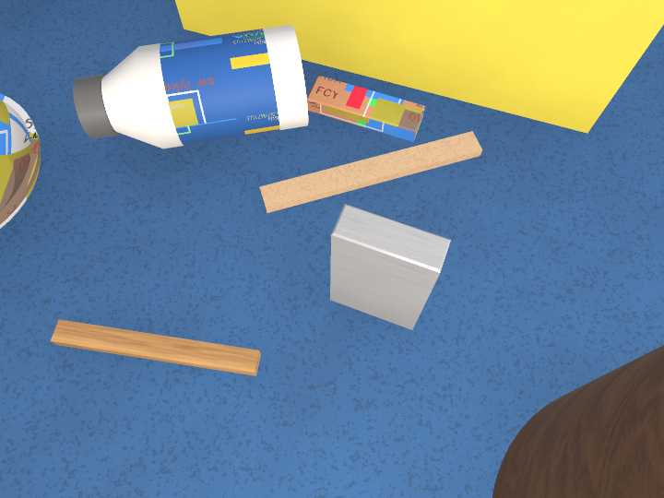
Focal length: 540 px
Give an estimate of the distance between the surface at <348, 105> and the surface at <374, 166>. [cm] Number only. 3.9
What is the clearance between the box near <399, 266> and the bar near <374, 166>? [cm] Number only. 4.4
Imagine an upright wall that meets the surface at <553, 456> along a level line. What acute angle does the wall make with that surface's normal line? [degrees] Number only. 90
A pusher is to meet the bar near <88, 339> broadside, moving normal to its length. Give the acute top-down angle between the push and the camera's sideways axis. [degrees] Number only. 82
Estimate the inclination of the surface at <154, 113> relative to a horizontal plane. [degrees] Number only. 58
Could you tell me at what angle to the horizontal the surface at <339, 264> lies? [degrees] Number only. 90
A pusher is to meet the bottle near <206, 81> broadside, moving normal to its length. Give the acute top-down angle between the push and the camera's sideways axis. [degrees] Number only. 77
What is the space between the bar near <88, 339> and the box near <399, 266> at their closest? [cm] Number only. 4.1
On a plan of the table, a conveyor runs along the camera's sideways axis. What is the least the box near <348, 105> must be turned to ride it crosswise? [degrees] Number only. 71
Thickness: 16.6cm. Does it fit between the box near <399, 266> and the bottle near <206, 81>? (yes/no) No
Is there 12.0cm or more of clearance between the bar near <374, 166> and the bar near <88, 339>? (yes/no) No
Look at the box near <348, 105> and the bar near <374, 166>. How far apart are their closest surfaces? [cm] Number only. 0.6
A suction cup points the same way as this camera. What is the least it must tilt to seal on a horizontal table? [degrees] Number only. 25
